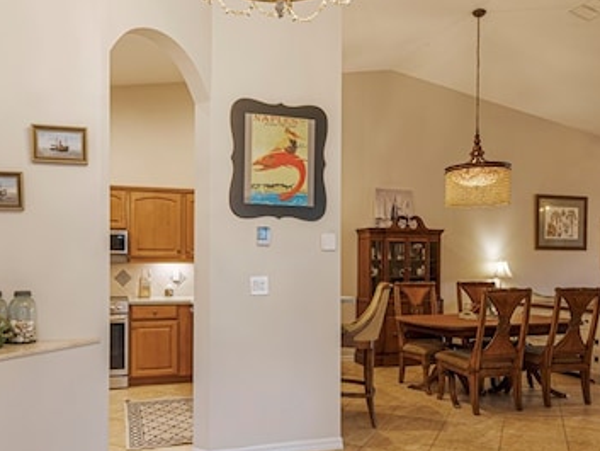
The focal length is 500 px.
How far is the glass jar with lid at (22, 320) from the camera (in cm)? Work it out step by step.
Endpoints: (21, 290), (21, 344)
Physical size ≈ 22.3 cm
Size in pixels = 344 - 290 = 54 px
Distance = focal length · physical size / size in pixels = 500 · 22.3 / 54 = 206.5 cm
